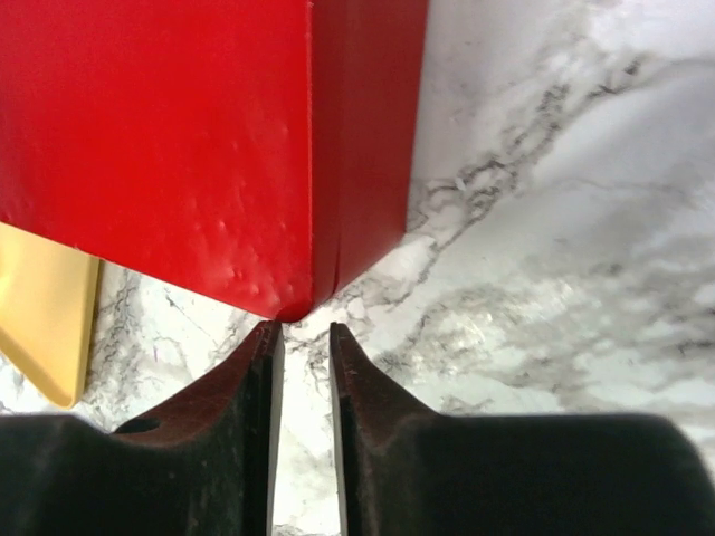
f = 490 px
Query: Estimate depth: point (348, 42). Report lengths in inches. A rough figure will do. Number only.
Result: 5
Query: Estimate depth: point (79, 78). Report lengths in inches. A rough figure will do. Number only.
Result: 6
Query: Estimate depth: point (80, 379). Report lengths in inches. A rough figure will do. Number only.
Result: 14
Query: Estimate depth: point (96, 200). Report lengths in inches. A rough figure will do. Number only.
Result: 7
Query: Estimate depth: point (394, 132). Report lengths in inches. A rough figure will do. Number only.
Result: 6
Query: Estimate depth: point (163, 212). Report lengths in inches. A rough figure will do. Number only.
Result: 6
